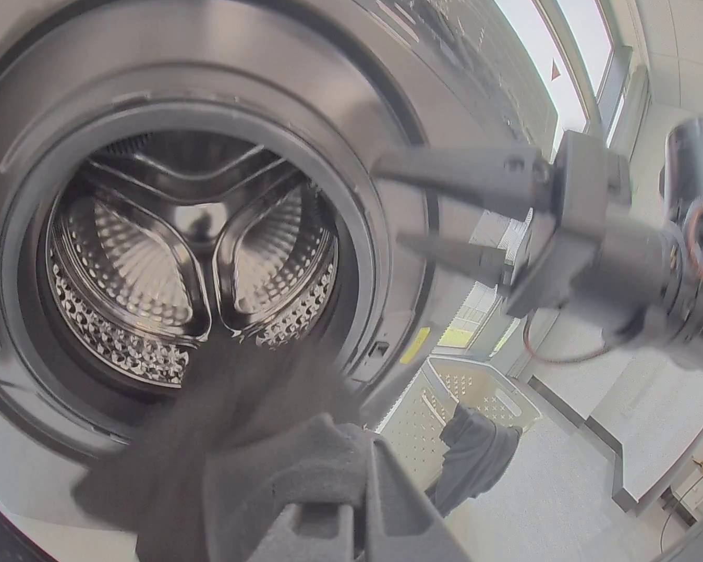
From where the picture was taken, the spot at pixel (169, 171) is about 35 centimeters away.
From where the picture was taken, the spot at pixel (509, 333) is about 184 centimeters away.
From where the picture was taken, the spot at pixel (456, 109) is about 19 centimeters away.
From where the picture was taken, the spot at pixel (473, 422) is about 46 centimeters away.
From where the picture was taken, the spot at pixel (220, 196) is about 40 centimeters away.
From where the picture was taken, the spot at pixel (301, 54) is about 14 centimeters away.
